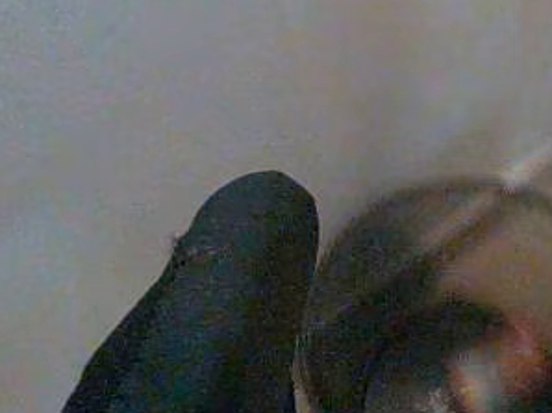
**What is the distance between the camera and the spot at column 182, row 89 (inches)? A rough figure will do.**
15 inches

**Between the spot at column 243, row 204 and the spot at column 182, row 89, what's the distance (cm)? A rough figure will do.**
29 centimeters

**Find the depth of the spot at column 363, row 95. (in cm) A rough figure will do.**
47 centimeters

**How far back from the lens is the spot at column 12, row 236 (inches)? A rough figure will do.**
15 inches

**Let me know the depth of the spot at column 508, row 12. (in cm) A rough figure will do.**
49 centimeters

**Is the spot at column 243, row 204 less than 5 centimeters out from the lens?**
nope

